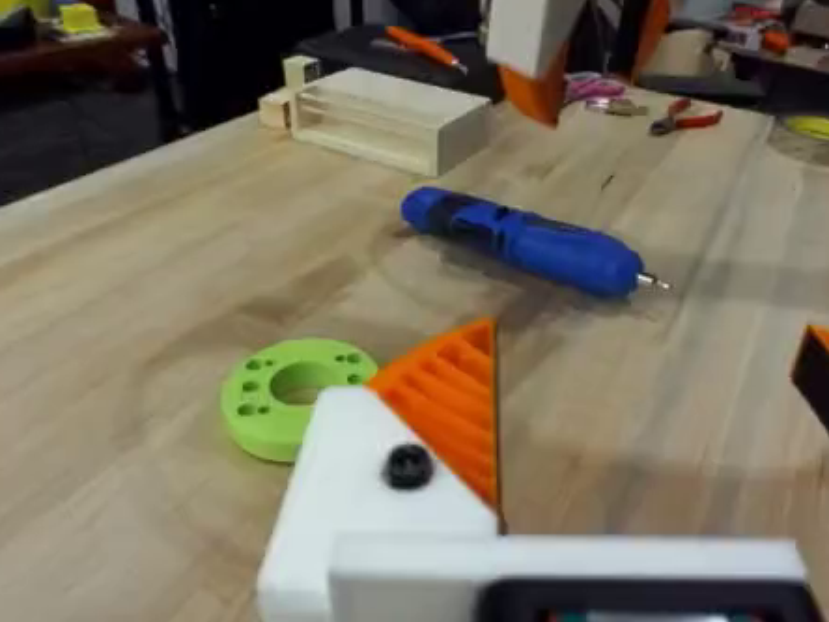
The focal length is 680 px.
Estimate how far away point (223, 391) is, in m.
0.377
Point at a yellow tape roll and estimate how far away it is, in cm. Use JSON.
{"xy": [820, 135], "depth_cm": 77.8}
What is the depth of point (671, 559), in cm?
10.2
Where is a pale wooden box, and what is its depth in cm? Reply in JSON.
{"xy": [385, 120], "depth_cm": 69.9}
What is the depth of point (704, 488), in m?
0.368
